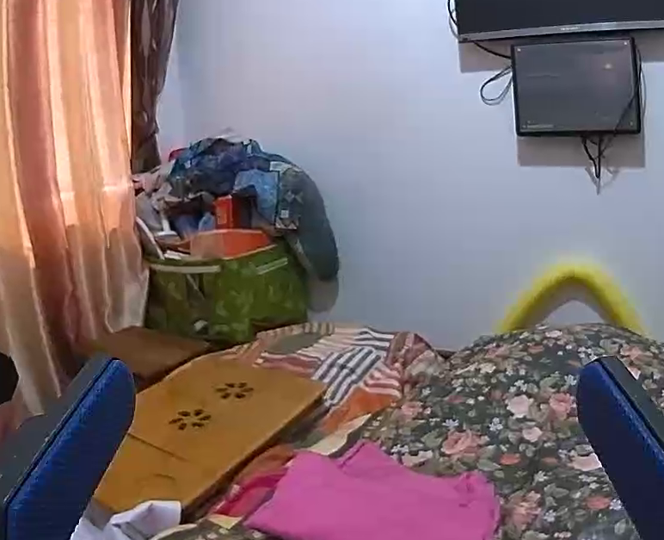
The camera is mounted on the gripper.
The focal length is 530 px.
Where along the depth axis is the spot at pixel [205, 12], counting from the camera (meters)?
2.13
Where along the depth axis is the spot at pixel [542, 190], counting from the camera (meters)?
1.59
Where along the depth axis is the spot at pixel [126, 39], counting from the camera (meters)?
1.94
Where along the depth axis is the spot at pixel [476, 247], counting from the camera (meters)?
1.75
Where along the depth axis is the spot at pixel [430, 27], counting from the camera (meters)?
1.65
